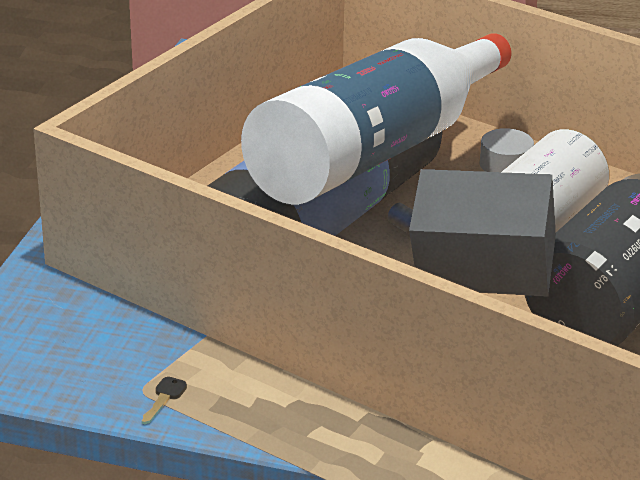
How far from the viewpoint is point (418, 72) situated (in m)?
1.33

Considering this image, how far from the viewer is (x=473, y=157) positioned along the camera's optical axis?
4.975ft

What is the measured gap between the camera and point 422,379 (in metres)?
1.19

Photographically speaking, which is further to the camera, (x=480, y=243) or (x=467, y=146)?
(x=467, y=146)

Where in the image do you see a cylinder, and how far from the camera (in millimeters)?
[503,148], 1484 millimeters

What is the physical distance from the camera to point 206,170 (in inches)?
58.79

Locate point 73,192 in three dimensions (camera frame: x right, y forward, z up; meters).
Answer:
(-0.182, 1.319, 0.035)

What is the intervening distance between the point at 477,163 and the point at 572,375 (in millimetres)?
425

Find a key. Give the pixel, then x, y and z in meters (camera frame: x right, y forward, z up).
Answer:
[165, 393], at (-0.107, 1.239, -0.107)

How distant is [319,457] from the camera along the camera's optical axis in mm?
1189

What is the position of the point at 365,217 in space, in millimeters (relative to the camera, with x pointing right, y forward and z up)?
(37, 1435, 18)

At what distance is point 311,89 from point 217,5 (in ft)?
4.82

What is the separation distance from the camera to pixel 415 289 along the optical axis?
115.8cm

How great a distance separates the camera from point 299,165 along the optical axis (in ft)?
4.08

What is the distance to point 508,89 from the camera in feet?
5.04

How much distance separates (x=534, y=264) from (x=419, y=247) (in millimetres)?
78

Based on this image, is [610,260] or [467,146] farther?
[467,146]

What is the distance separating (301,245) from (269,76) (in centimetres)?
36.5

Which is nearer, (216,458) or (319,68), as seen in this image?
(216,458)
